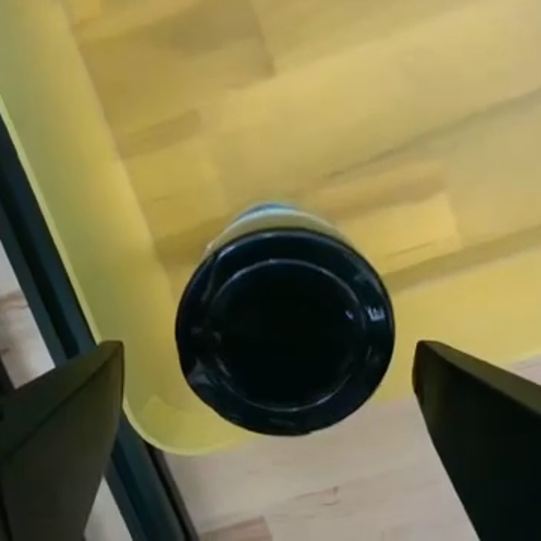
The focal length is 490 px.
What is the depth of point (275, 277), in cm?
9.3
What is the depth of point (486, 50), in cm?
17.7
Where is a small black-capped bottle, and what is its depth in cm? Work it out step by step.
Position in the image: (286, 326)
Endpoints: (202, 259), (367, 399)
Size in pixels = sqrt((367 - 202)^2 + (399 - 259)^2) = 216 px
Real size ≈ 4.3 cm
Depth = focal length * real size / size in pixels = 490 * 4.3 / 216 = 9.8 cm
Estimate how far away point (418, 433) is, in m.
0.210
